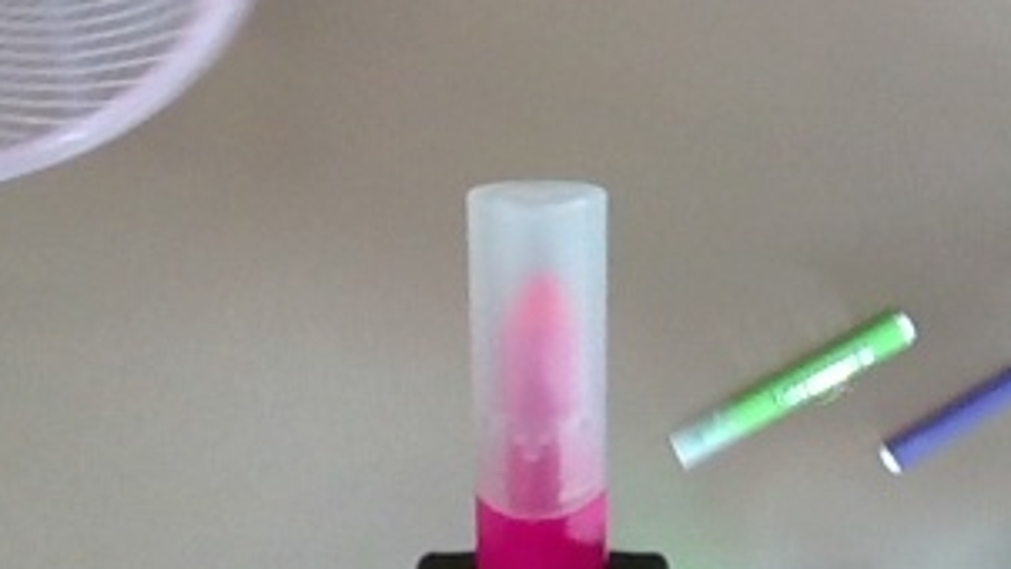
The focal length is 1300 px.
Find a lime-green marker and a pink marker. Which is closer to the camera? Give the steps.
Lime-green marker: at (882, 339), depth ≈ 63.2 cm
Pink marker: at (537, 232), depth ≈ 14.2 cm
Depths: 14.2 < 63.2
Closer: pink marker
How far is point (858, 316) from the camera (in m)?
0.62
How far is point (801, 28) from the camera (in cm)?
42.1
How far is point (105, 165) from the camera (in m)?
0.34
